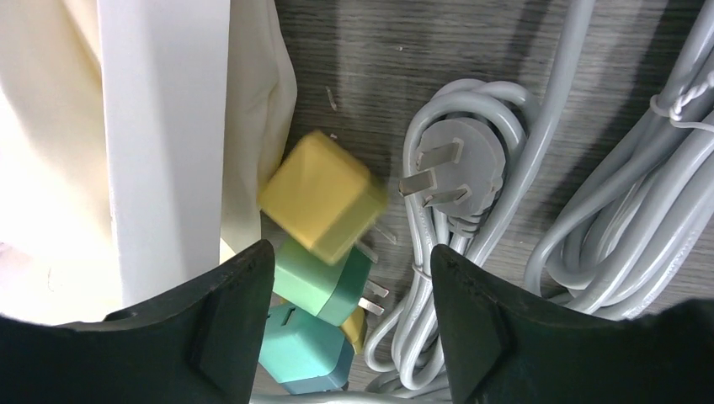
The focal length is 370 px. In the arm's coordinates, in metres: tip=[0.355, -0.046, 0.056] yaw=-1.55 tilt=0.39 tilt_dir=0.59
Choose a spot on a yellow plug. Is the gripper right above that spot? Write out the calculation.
Yellow plug: at (323, 197)
Where the gripper would land: (354, 237)
Error right in the image ~ -0.014 m
Error up in the image ~ 0.016 m
Image right, in the arm's axes = (cos(yaw), sin(yaw)) = (cos(-1.55), sin(-1.55)) = (0.021, -1.000)
Image up, in the arm's axes = (-sin(yaw), cos(yaw)) = (1.000, 0.021)
Move = error right * image right + error up * image up = -0.014 * (0.021, -1.000) + 0.016 * (1.000, 0.021) = (0.016, 0.014) m
New position = tip + move = (0.355, -0.046) + (0.016, 0.014) = (0.371, -0.032) m
Length of the move = sqrt(0.016**2 + 0.014**2) = 0.021 m
Lined up (within 0.02 m)? 0.021 >= 0.02, so no
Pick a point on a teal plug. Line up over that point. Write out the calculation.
Teal plug: at (306, 349)
Where the gripper would land: (354, 237)
Error right in the image ~ -0.021 m
Error up in the image ~ -0.063 m
Image right, in the arm's axes = (cos(yaw), sin(yaw)) = (cos(-1.55), sin(-1.55)) = (0.021, -1.000)
Image up, in the arm's axes = (-sin(yaw), cos(yaw)) = (1.000, 0.021)
Move = error right * image right + error up * image up = -0.021 * (0.021, -1.000) + (-0.063) * (1.000, 0.021) = (-0.063, 0.020) m
New position = tip + move = (0.355, -0.046) + (-0.063, 0.020) = (0.292, -0.026) m
Length of the move = sqrt((-0.063)**2 + 0.020**2) = 0.066 m
Already lined up (within 0.02 m)? 0.066 >= 0.02, so no
